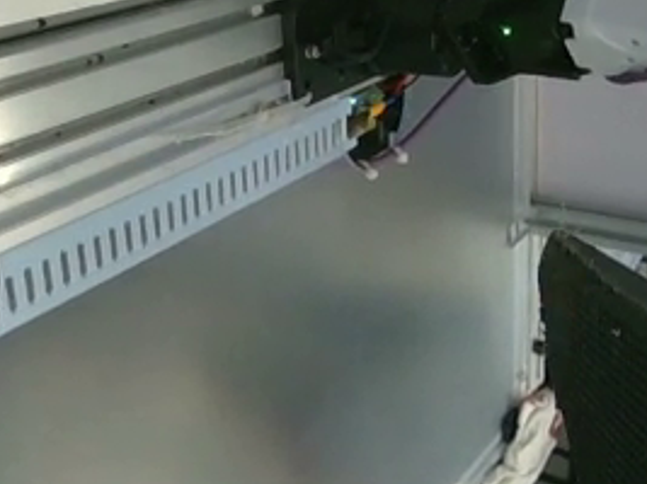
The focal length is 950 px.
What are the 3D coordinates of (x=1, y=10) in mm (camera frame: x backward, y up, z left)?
(-406, 102, 143)

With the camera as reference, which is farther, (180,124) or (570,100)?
(570,100)

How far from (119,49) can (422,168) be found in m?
0.343

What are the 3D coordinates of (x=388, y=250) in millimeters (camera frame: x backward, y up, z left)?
(-739, -5, -49)

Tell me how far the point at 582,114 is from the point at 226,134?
472mm

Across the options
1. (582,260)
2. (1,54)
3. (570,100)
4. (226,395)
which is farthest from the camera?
(570,100)

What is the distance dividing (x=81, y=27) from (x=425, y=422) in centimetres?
51.7

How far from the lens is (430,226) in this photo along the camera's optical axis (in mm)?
792

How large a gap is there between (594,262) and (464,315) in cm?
76.0

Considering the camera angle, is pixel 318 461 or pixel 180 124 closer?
pixel 180 124

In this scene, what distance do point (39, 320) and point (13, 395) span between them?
0.121 ft

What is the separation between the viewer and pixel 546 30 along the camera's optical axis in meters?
0.554

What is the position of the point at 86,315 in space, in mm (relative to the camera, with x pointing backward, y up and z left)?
(-484, -37, 121)

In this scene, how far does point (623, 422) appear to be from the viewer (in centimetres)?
11.5

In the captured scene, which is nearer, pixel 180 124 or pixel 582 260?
pixel 582 260

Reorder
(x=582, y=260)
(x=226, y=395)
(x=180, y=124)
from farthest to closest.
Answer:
(x=226, y=395) → (x=180, y=124) → (x=582, y=260)

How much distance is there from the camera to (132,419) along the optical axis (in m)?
0.529

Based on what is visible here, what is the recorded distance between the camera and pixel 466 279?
0.868 metres

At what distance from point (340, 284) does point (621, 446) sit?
57.2 centimetres

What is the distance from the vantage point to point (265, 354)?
62.6 centimetres

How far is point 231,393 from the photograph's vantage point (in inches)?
23.72

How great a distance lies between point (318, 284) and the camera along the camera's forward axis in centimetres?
66.2

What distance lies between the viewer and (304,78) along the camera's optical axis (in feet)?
1.930
